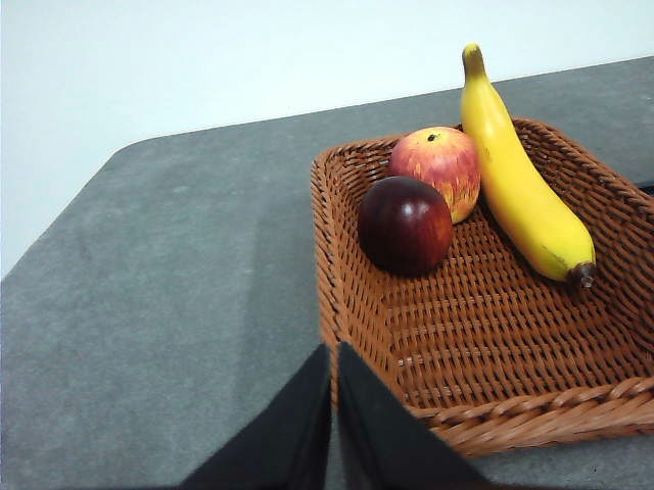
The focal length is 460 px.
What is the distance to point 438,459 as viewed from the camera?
72 millimetres

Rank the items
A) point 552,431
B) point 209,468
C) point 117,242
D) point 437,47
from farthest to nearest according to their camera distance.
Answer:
point 437,47 > point 117,242 > point 552,431 > point 209,468

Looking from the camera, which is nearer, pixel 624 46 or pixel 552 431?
pixel 552 431

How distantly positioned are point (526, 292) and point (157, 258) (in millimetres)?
300

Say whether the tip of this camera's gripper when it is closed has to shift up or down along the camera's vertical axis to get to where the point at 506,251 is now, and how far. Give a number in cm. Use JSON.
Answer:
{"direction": "up", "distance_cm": 2.5}

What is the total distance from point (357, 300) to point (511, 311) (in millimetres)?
100

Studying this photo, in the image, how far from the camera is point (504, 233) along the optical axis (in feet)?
1.138

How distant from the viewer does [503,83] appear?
2.303ft

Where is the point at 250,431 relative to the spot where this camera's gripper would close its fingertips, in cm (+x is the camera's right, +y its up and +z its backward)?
(-1.5, -0.3, 4.2)

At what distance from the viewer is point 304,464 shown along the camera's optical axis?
80mm

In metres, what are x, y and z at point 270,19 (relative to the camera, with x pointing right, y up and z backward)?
(-0.087, 0.307, -0.632)

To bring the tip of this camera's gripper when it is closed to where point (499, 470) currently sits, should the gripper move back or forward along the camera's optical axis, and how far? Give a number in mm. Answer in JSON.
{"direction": "forward", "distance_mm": 90}

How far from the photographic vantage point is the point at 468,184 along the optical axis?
1.104ft

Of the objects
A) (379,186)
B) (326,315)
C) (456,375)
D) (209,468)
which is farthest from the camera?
(379,186)

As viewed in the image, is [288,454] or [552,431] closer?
[288,454]

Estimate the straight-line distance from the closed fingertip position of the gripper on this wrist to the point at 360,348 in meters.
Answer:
0.102

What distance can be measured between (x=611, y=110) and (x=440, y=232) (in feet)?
1.264

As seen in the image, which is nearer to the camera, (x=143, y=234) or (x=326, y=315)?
(x=326, y=315)

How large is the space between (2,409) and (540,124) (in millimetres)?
430

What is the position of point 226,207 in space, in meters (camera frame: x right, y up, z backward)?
(-0.111, 0.039, -0.474)

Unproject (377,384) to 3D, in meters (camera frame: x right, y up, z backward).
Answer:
(0.009, -0.029, -0.097)

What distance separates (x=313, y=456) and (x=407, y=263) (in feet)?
0.746

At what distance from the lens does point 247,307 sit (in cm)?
33.5

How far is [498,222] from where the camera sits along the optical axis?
338mm

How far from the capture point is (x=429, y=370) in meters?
0.257

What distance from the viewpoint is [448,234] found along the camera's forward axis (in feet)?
1.021

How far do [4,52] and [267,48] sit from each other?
35.1 centimetres
